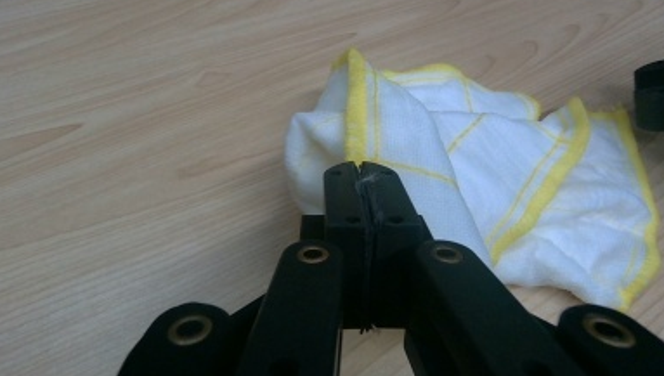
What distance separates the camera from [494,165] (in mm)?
169

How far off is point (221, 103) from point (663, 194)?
0.819ft

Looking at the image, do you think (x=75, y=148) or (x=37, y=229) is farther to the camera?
(x=75, y=148)

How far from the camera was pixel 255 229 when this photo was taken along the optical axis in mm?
173

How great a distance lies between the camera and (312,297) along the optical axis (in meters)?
0.062

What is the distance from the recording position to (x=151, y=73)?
0.714ft

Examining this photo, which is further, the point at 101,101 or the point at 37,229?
the point at 101,101

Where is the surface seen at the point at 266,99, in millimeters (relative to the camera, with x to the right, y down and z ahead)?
(-38, -51, 216)

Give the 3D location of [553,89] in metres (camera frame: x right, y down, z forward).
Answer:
(0.145, -0.065, 0.247)

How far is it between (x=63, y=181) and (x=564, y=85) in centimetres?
29.8

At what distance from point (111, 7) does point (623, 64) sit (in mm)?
358

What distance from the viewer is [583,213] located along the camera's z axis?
18.4cm

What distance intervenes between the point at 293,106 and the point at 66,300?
5.59 inches

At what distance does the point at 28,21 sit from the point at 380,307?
0.934 feet

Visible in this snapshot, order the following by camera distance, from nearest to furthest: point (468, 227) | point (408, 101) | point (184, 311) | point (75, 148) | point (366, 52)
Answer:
point (184, 311) < point (468, 227) < point (408, 101) < point (75, 148) < point (366, 52)

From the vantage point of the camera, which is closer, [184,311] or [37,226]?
[184,311]

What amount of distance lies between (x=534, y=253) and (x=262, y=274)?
4.59 inches

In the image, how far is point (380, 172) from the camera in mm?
106

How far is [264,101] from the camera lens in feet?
0.706

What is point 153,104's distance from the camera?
20.6 centimetres

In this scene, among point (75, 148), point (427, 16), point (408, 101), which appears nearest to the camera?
point (408, 101)

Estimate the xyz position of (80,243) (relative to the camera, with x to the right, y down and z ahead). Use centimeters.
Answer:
(-10.9, 2.4, 16.0)

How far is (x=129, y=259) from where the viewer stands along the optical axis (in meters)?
0.159
